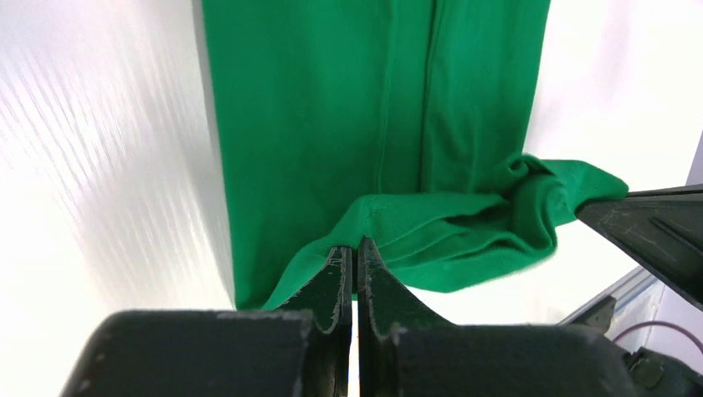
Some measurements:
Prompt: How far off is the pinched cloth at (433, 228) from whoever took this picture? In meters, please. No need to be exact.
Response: Depth: 0.21 m.

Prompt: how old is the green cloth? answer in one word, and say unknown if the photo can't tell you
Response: unknown

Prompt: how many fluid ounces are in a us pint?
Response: there are 16 us fluid ounces in a us pint.

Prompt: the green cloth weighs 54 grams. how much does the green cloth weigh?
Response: 54 grams

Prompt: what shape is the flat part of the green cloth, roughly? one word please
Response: rectangular

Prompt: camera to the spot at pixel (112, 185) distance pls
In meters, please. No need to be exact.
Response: Roughly 0.17 m.

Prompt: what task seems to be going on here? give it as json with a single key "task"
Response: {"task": "folding a green cloth"}

